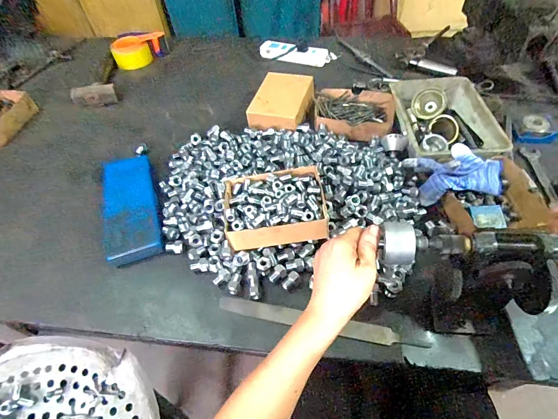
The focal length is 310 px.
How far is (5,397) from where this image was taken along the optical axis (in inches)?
17.73

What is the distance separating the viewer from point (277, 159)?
63.7cm

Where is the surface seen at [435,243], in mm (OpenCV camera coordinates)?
(169, 36, 335)

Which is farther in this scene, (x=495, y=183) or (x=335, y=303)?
(x=495, y=183)

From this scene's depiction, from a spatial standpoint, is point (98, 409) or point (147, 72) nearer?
point (98, 409)

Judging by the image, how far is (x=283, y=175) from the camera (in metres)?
0.511

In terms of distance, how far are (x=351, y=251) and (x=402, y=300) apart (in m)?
0.197

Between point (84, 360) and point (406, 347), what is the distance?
47.8 centimetres

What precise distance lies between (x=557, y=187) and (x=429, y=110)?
0.293 meters

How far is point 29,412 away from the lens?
0.447 metres

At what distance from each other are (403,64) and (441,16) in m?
1.570

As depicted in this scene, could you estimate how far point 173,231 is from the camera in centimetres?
54.4

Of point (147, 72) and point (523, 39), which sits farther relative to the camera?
point (147, 72)

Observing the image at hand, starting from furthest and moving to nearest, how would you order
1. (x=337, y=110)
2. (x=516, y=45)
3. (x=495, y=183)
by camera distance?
(x=516, y=45) → (x=337, y=110) → (x=495, y=183)

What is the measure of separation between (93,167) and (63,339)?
1.147ft

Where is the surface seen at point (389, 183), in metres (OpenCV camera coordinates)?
(0.208, -0.050, 0.583)

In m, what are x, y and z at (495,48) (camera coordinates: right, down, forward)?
(0.600, -0.448, 0.861)

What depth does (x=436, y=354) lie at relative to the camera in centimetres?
42.3

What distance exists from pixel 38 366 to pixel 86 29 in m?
2.502

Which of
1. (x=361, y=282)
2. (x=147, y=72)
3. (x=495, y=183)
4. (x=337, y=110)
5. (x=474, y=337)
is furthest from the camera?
(x=147, y=72)

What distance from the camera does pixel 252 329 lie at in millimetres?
456

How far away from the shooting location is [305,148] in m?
0.651

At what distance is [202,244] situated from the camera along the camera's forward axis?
1.717 ft
